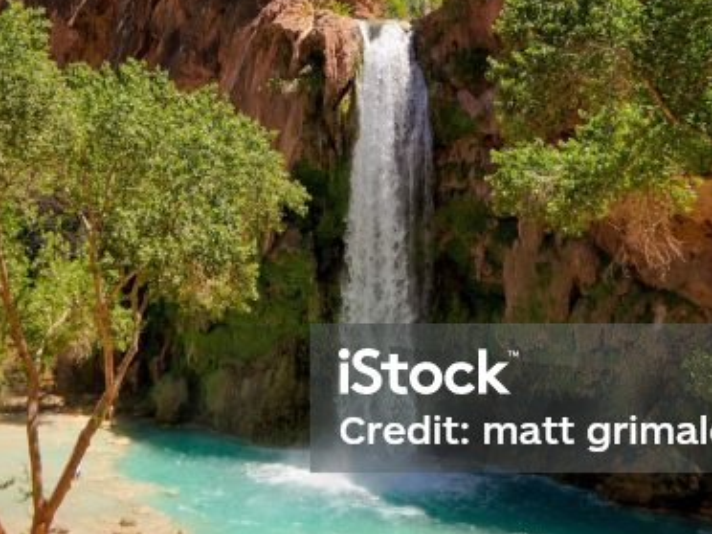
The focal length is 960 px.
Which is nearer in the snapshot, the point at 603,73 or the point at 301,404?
the point at 603,73

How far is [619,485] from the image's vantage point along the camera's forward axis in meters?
26.1

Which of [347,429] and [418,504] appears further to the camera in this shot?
[347,429]

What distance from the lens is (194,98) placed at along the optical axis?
41.1 ft

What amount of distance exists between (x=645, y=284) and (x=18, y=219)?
1785cm

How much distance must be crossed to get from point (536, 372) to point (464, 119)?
7306 millimetres

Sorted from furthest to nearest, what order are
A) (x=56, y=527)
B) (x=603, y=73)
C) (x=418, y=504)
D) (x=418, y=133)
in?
(x=418, y=133), (x=418, y=504), (x=56, y=527), (x=603, y=73)

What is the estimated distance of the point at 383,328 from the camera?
30137 millimetres

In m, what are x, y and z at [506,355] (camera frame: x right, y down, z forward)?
(4.01, 2.44, 29.90)

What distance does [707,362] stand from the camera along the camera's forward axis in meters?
13.1

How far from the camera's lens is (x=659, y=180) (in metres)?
10.2

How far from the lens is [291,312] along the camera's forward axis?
31127 mm

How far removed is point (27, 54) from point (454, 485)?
19.6 metres

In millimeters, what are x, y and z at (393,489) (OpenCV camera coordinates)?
(710, 5563, 25865)

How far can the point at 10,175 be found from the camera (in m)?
9.89

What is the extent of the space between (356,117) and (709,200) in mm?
11453

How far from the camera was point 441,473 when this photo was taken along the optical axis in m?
27.7

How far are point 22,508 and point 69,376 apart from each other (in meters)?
13.7

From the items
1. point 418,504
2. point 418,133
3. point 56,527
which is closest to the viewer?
point 56,527

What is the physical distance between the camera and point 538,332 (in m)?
27.8

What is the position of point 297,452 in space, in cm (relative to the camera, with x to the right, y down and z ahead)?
(-194, 555, 2992)

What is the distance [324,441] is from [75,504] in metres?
9.56

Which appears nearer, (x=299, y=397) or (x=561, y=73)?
(x=561, y=73)
